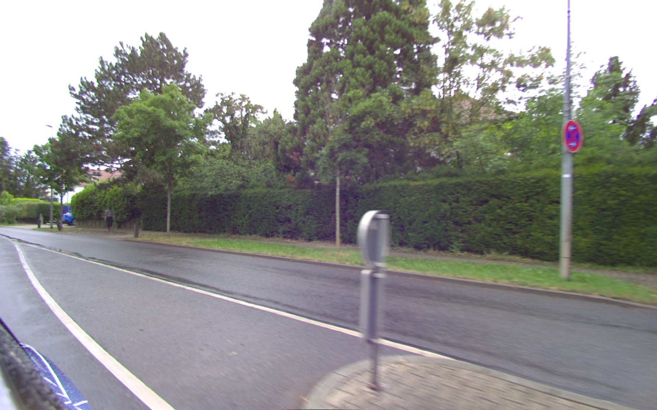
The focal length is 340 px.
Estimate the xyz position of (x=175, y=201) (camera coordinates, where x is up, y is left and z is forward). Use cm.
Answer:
(15, 866, 1999)

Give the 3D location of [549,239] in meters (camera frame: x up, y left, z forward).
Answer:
(-0.88, -5.71, 8.61)

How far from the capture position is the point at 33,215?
4133 centimetres

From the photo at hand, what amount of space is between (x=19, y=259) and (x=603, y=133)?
57.5 feet

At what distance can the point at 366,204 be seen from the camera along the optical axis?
1208cm

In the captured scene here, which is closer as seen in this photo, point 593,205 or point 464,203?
point 593,205

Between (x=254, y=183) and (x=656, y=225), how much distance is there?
14.3 meters

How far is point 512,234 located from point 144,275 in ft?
44.9

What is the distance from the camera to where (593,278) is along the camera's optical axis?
6.25m

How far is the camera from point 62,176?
27216 millimetres

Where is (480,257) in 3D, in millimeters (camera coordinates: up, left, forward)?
(-1461, -4432, 9628)

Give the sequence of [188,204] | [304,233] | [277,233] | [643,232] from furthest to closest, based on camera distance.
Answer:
[188,204], [277,233], [304,233], [643,232]

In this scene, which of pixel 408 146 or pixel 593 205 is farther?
pixel 408 146

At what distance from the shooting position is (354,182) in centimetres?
1233

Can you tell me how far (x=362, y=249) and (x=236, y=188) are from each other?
23.8 ft

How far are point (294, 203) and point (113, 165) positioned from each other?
44.4ft

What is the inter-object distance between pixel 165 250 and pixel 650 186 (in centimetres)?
1452

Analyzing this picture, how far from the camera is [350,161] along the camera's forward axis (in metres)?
9.77

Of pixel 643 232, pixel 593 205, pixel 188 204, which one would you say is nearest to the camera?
pixel 643 232

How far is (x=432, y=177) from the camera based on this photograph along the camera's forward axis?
10958mm

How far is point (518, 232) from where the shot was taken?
9268mm

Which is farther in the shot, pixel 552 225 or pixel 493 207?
pixel 493 207

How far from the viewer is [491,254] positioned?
31.3 feet
